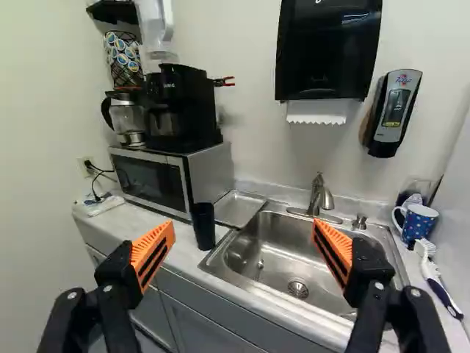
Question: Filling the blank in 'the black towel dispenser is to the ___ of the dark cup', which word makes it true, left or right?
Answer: right

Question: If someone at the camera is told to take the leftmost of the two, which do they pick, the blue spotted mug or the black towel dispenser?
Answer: the black towel dispenser

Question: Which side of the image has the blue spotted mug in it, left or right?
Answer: right

